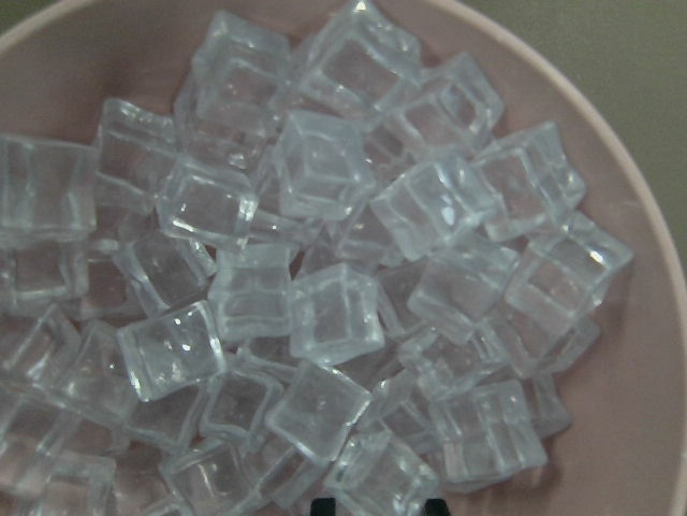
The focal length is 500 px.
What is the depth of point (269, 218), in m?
0.151
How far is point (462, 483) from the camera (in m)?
0.159
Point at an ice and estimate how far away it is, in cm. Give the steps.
Position in the image: (335, 323)
Endpoints: (327, 268), (339, 363)
Size in the image = sqrt((339 - 327)^2 + (363 - 268)^2) = 96 px
Real size: about 2.9 cm
Depth = focal length * real size / size in the image = 500 * 2.9 / 96 = 15.1 cm
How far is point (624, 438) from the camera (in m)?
0.138
